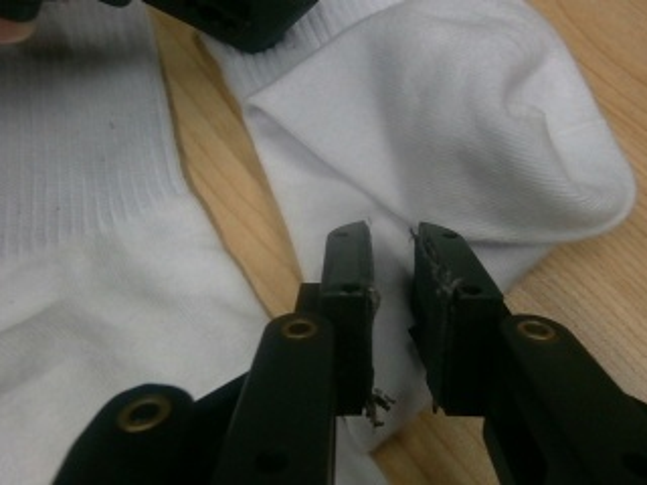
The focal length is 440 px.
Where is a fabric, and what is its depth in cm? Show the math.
Location: (423, 114)
Edges: (293, 241), (605, 124)
Apparent size = √((605 − 293)² + (241 − 124)²) = 333 px
Physical size ≈ 7.6 cm
Depth = focal length × physical size ÷ apparent size = 440 × 7.6 ÷ 333 = 10.0 cm
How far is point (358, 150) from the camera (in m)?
0.10
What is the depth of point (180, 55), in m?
0.14
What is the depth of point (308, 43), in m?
0.13
